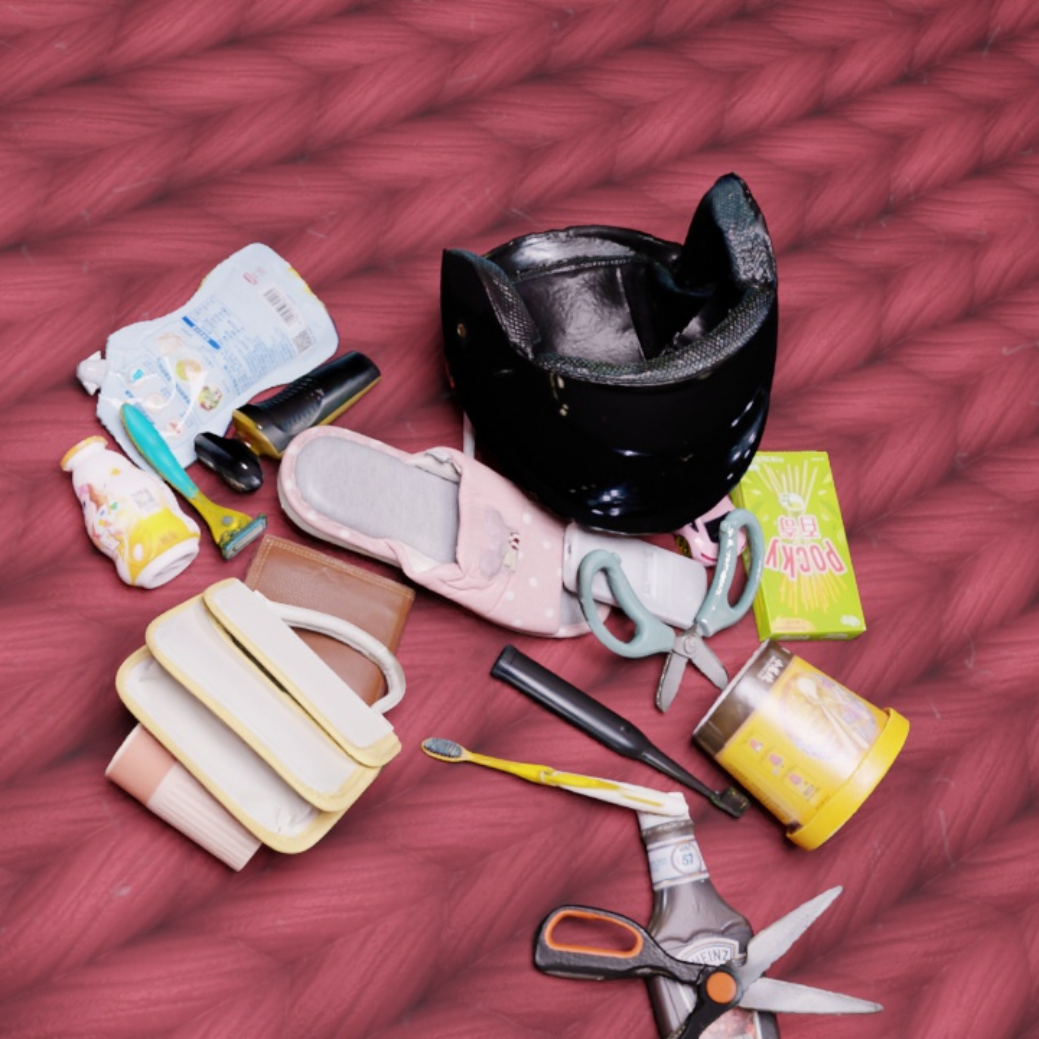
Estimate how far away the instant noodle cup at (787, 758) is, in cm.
95.4
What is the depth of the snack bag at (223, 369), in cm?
99.0
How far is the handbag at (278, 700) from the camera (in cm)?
84.7
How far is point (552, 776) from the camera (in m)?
0.916
